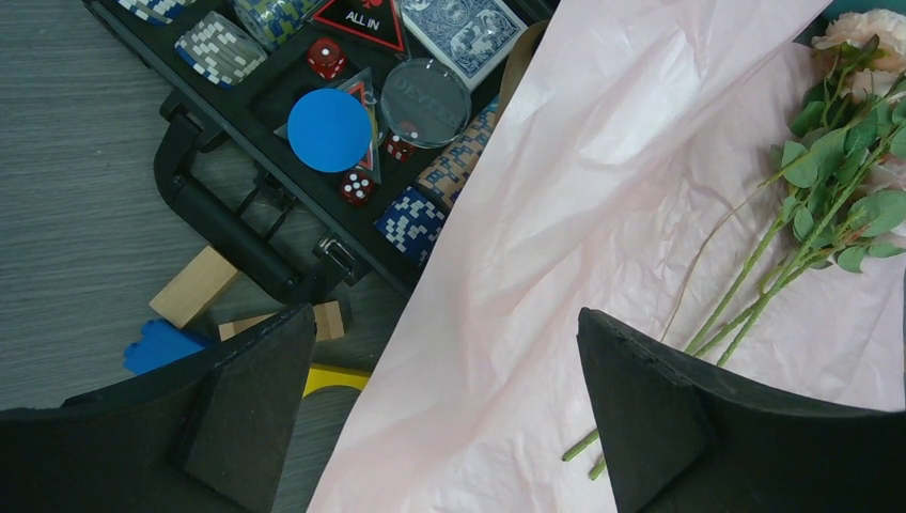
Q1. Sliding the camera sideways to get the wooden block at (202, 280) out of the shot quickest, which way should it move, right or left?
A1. right

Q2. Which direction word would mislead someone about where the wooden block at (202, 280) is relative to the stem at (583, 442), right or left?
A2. right

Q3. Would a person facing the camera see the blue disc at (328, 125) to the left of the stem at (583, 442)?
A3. no

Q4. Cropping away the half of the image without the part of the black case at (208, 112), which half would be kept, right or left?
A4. left

